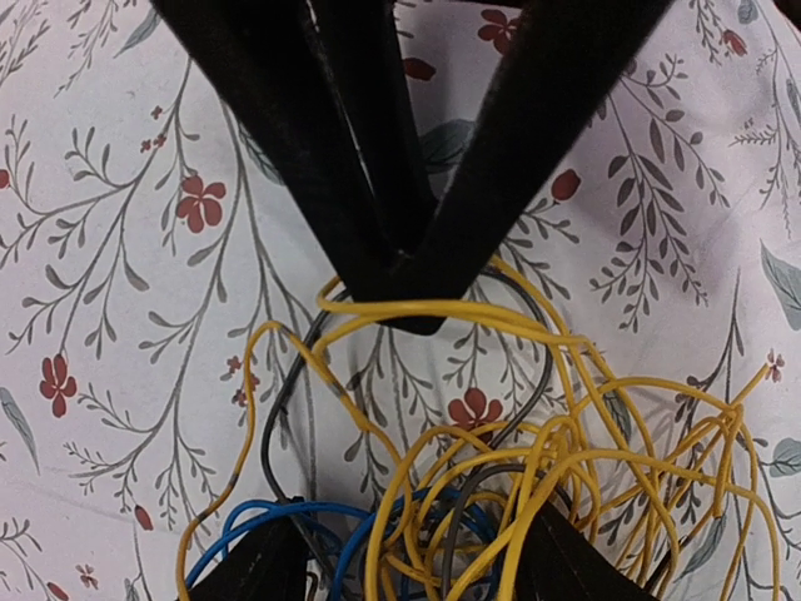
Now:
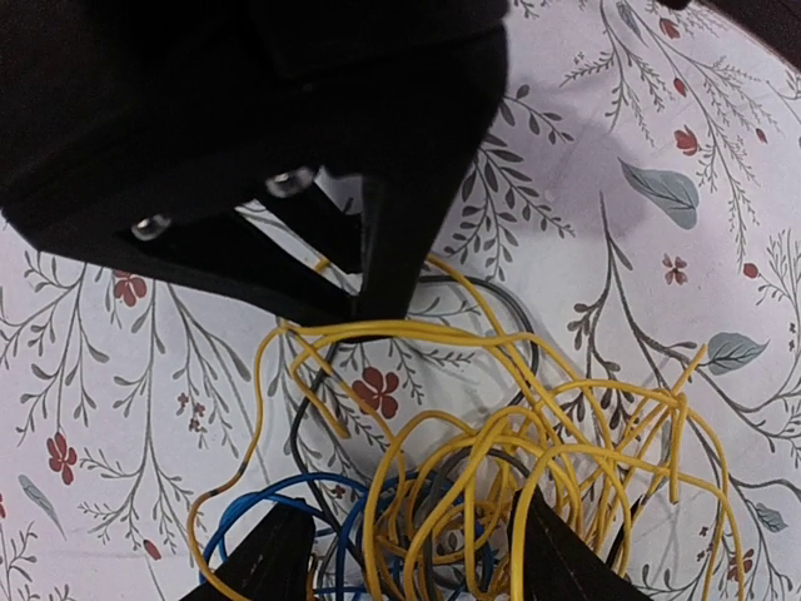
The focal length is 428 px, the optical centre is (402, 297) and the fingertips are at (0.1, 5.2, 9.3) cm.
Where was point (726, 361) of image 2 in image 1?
[784, 466]
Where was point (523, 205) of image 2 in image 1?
[673, 259]
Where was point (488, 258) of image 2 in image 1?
[628, 304]
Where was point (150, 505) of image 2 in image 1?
[156, 471]
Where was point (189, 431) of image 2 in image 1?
[231, 403]
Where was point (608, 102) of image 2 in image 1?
[764, 179]
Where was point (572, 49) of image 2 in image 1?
[744, 112]
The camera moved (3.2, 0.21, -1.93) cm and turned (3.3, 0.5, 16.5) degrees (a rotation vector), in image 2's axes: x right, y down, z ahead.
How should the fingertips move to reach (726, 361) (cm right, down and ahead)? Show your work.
Same point in image 1: (784, 466)
Lens distortion: too large to triangulate
Depth by eye ~ 11.7 cm
Right of the camera ~ 11.2 cm
Down from the camera ~ 2.2 cm
Offset = (right, down, depth) - fingertips = (11.2, 2.2, 11.7) - (0.1, 5.2, 9.3) = (11.1, -3.0, 2.4) cm
Would closing now pinch that exact spot? no
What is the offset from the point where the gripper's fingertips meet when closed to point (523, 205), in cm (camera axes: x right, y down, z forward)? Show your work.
Same point in image 1: (673, 259)
Lens distortion: too large to triangulate
Depth by eye ~ 12.2 cm
Right of the camera ~ 3.6 cm
Down from the camera ~ -2.7 cm
Offset = (right, down, depth) - fingertips = (3.6, -2.7, 12.2) - (0.1, 5.2, 9.3) = (3.5, -7.9, 2.9) cm
Would closing now pinch that exact spot? no
